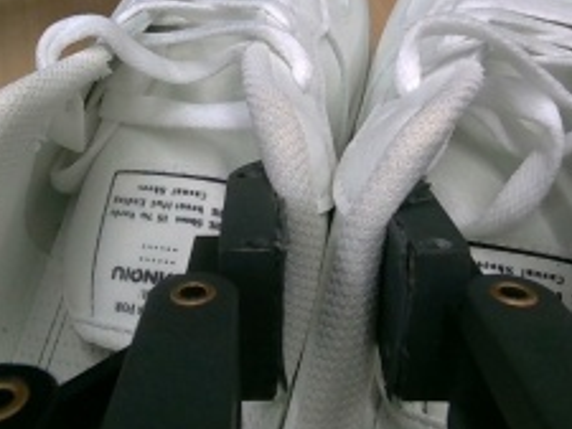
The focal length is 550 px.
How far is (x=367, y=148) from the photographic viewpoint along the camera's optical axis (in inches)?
4.09

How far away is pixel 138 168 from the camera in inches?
5.59

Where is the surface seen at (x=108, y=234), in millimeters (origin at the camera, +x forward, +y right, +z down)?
(136, -44, 5)

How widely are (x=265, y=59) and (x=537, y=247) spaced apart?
0.076 metres

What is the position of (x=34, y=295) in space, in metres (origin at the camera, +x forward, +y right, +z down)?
(0.138, -0.063, 0.020)

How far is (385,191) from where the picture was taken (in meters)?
0.092

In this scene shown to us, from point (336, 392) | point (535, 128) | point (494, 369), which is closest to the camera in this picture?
point (494, 369)

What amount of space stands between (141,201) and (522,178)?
90mm

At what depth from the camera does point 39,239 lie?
0.134 meters

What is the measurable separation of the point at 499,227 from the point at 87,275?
97mm

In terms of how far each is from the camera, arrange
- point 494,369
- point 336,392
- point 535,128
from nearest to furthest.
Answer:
point 494,369 < point 336,392 < point 535,128

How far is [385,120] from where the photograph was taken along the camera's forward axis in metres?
0.111

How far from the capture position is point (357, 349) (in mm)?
94

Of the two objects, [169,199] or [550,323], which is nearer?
[550,323]

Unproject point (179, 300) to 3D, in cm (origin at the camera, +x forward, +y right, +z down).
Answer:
(7.2, -1.4, 1.1)

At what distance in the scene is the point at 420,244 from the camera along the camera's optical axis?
7.9cm

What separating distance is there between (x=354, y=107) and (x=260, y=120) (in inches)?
2.59

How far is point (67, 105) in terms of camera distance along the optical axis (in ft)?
0.397

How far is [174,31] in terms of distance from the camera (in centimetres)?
15.7

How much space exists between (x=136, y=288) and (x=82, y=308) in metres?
0.014

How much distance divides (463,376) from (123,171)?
0.099 meters

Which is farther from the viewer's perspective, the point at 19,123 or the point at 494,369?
the point at 19,123

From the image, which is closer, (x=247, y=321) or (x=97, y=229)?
(x=247, y=321)
